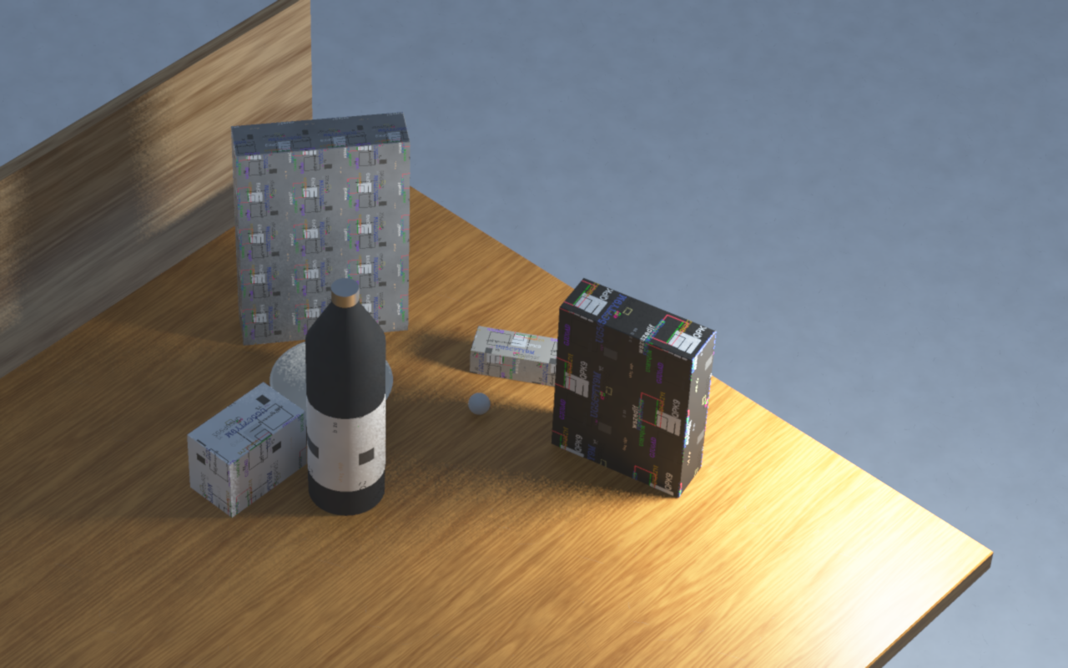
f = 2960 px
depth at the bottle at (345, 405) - 10.6 ft.
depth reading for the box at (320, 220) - 11.3 ft.
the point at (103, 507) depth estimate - 11.0 ft.
